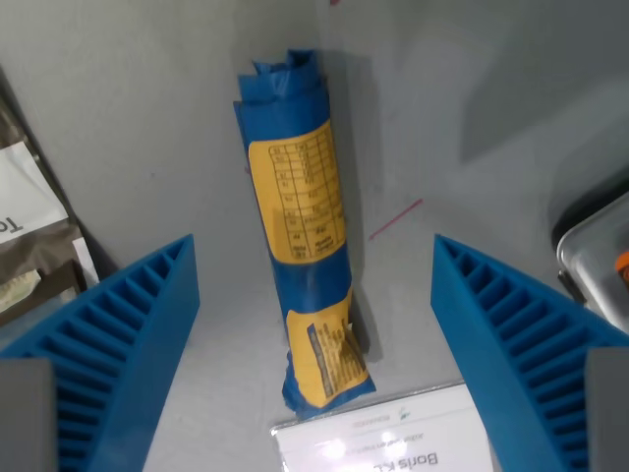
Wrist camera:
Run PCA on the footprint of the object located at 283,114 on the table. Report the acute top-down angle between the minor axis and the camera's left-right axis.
~10°.
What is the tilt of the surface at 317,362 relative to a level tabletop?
~8°.
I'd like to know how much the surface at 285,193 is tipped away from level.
~28°.
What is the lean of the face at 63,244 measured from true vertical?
~76°.
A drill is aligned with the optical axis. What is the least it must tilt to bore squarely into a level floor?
~22°.
